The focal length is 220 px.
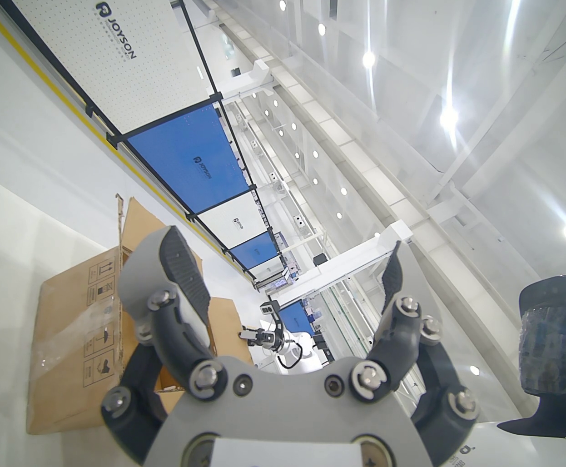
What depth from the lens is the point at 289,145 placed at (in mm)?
10999

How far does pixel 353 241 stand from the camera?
32.011 ft

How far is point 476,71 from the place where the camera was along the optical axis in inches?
148.50

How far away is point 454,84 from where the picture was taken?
170.25 inches

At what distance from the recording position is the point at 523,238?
4780 millimetres

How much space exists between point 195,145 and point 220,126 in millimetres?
369

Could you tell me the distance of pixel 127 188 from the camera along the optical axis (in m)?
2.06

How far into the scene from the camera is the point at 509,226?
16.442ft

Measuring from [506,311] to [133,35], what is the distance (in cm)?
1000.9

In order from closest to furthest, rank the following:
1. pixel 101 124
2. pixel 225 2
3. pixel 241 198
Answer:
pixel 101 124 < pixel 241 198 < pixel 225 2

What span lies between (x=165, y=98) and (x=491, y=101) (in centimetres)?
576.3

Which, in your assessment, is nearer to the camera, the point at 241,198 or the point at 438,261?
the point at 241,198

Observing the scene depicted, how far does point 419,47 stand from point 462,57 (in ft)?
3.57

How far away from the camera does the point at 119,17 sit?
4.751 ft

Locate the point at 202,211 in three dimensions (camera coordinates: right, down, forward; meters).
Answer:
(-1.293, -0.350, 3.505)

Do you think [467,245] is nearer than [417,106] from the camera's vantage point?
No

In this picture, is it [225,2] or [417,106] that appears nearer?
[417,106]

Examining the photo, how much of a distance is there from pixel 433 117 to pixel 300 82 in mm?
6231

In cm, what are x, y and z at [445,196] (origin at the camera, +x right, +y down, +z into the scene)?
(499.4, -115.6, 640.0)

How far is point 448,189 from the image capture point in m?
6.21

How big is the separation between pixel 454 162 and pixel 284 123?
25.570 feet

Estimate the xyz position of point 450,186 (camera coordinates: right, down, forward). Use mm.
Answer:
(4872, -1382, 6011)

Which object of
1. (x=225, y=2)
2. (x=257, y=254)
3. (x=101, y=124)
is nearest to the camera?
(x=101, y=124)
